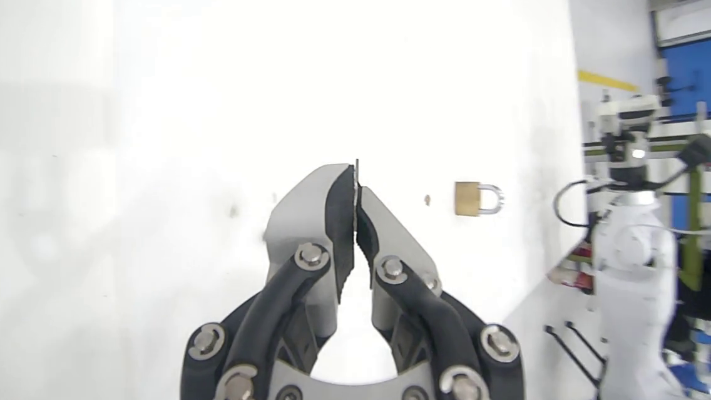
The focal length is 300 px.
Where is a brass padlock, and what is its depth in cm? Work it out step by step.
Location: (466, 193)
Edges: (479, 183), (479, 214)
Apparent size = 214 - 183 = 31 px
Real size ~ 3.9 cm
Depth = focal length * real size / apparent size = 300 * 3.9 / 31 = 37.7 cm
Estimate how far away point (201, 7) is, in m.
0.204
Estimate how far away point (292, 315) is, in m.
0.078
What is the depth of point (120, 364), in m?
0.178
